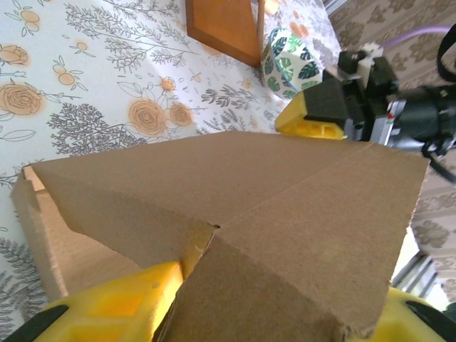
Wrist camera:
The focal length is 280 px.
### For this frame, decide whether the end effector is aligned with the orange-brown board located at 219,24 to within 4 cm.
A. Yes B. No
B

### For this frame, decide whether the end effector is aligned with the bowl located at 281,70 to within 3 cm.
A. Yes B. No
B

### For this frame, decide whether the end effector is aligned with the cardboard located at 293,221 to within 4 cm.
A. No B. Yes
B

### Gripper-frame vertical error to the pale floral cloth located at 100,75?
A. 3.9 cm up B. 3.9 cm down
A

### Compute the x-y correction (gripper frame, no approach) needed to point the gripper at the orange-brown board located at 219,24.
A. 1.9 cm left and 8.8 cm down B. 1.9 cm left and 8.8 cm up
B

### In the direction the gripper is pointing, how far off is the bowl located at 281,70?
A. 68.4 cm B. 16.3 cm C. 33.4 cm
C

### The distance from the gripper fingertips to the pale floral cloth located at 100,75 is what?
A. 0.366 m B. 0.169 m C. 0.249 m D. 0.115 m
C

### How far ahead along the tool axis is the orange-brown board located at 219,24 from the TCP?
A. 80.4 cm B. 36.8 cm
B

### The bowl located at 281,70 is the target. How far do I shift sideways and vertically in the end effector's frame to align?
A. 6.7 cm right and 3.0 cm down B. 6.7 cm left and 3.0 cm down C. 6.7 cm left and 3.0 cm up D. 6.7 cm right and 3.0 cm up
D

